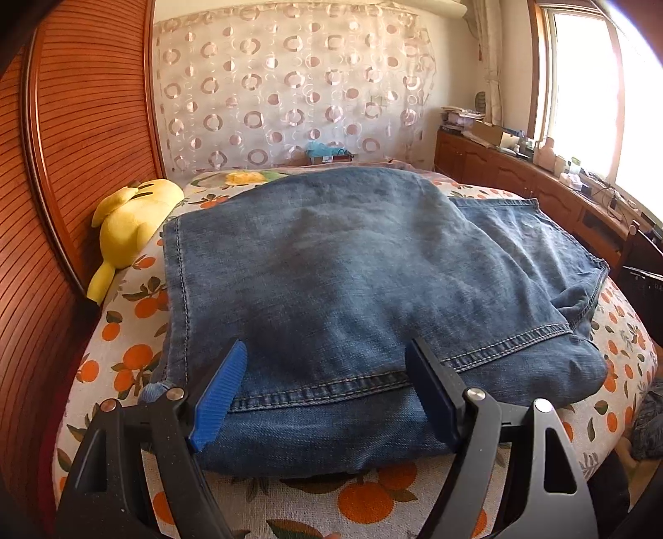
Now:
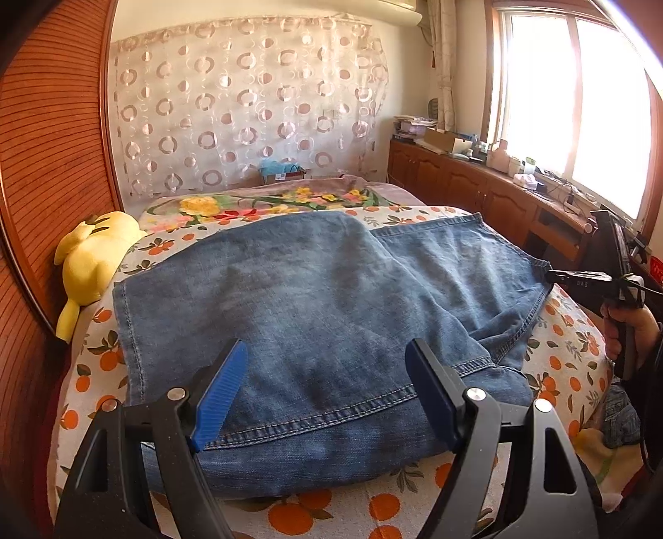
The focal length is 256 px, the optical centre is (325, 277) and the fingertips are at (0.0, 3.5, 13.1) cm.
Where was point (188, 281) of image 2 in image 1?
[257, 219]
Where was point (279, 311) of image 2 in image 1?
[365, 253]
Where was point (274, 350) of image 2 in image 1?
[363, 291]
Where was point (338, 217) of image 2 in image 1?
[413, 177]
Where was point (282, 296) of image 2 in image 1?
[367, 239]
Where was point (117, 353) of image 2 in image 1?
[157, 299]
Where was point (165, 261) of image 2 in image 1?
[230, 200]
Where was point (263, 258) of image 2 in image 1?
[340, 204]
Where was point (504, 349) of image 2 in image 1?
[575, 322]
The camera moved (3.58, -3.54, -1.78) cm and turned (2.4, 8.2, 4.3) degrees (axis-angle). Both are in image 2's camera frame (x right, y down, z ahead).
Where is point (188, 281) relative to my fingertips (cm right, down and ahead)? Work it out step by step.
Same point in image 1: (257, 219)
Lens distortion: large, but it mostly cancels out here
With the camera's turn undone = (257, 219) rotated by (-2.4, -8.2, -4.3) degrees = (213, 234)
Parallax in y = 234 - 281 = -47 px
Pixels from centre = 234 - 277 = -43 px
Depth = (focal length * move down - pixels from centre * move ahead) / parallax = (256 * (-3.54) - (-43) * (-1.78)) / (-47) = (-906.24 - 76.54) / (-47) = -982.78 / (-47) = 20.9 cm
Right of the camera ~ -12.4 cm
Down from the camera ~ 0.3 cm
Offset = (right, down, depth) - fingertips = (-12.4, 0.3, 20.9) - (0.0, 3.5, 13.1) = (-12.4, -3.2, 7.8) cm
Between the fingers? no
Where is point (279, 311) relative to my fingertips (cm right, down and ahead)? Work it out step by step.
Same point in image 1: (365, 253)
Lens distortion: small
With the camera's turn undone = (365, 253) rotated by (-2.4, -8.2, -4.3) degrees = (327, 262)
Parallax in y = 262 - 311 = -49 px
Pixels from centre = 262 - 277 = -15 px
Depth = (focal length * move down - pixels from centre * move ahead) / parallax = (256 * (-3.54) - (-15) * (-1.78)) / (-49) = (-906.24 - 26.7) / (-49) = -932.94 / (-49) = 19.0 cm
Right of the camera = (x - centre x) * depth / focal length = (279 - 325) * 19.0 / 256 = -3.4 cm
Down from the camera = (y - centre y) * depth / focal length = (311 - 277) * 19.0 / 256 = 2.5 cm
Offset = (right, down, depth) - fingertips = (-3.4, 2.5, 19.0) - (0.0, 3.5, 13.1) = (-3.4, -1.0, 5.9) cm
Between the fingers? no
